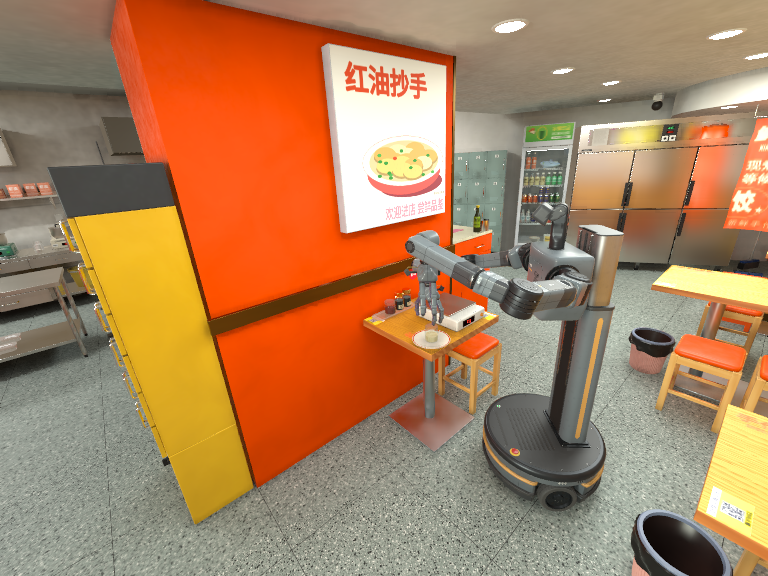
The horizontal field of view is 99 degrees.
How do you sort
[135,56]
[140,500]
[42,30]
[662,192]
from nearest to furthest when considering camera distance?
1. [135,56]
2. [42,30]
3. [140,500]
4. [662,192]

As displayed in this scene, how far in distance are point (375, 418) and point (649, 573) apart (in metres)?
1.494

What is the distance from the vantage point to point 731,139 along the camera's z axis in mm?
3824

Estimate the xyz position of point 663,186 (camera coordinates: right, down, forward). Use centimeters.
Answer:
(353.9, -128.5, 417.7)

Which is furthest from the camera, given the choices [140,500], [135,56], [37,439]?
[37,439]

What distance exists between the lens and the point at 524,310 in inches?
39.44

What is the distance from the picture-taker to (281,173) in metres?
1.504

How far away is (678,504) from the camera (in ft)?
5.324

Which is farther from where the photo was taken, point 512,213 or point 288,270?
point 512,213

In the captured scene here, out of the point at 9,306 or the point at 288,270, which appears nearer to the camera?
the point at 288,270

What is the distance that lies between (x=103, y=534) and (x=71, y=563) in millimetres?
135

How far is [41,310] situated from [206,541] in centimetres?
495.2

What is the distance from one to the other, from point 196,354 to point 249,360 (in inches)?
9.43

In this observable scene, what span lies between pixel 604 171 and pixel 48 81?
5.478 meters

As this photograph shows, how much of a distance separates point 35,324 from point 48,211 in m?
1.652

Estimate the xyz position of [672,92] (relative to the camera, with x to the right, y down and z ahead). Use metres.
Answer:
(3.511, -2.379, 4.015)

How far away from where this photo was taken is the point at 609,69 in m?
2.616

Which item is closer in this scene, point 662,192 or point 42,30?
point 42,30

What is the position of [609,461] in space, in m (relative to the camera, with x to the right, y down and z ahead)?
(1.276, 0.981, 1.866)

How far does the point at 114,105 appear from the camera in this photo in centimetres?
480.4

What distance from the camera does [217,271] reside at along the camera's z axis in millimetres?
1426

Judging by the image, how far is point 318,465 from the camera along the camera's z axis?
6.402ft

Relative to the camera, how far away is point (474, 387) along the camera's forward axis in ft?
7.138
